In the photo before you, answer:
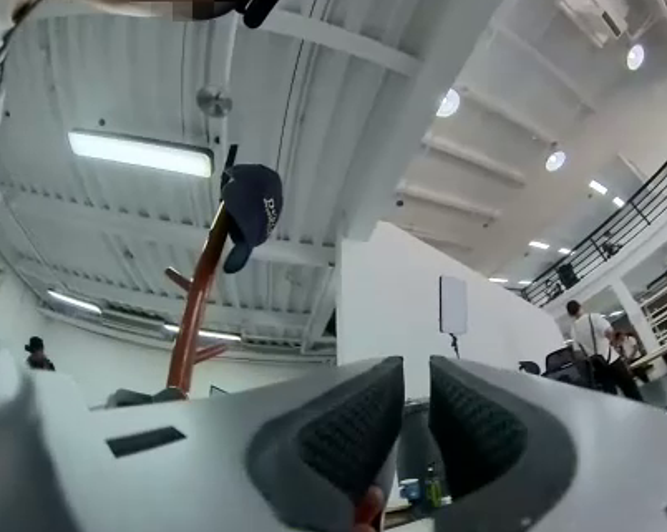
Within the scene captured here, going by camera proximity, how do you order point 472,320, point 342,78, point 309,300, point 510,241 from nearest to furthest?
point 342,78 → point 472,320 → point 309,300 → point 510,241

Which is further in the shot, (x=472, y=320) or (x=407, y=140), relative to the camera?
(x=472, y=320)

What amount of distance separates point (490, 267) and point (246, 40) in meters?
7.802

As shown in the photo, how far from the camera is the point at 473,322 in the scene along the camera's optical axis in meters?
2.726

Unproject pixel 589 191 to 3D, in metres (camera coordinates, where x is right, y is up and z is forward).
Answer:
(6.000, 1.686, 3.754)

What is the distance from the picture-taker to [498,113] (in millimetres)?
3863

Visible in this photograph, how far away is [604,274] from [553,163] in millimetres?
3029

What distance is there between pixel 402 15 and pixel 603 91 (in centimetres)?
623.4

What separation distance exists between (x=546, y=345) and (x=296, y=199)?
173.00 inches

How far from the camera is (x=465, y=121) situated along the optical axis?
420.7cm

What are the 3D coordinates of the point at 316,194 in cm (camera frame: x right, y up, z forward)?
(-16.7, 61.8, 218.8)

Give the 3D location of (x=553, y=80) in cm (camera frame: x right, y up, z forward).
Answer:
(427.1, 384.9, 294.6)

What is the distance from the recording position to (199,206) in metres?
2.315

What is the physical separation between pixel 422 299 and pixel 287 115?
2.071 meters

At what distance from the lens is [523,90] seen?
131.24 inches

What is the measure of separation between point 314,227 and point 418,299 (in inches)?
50.50

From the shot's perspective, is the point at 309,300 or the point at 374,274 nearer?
the point at 374,274

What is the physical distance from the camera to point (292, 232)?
8.540ft

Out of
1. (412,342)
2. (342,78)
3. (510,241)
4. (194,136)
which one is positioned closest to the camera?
(342,78)

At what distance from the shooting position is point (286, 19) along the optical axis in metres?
0.982

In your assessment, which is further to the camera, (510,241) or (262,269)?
(510,241)

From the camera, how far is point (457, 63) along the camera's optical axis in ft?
3.236

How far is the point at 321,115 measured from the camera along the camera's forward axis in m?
1.585
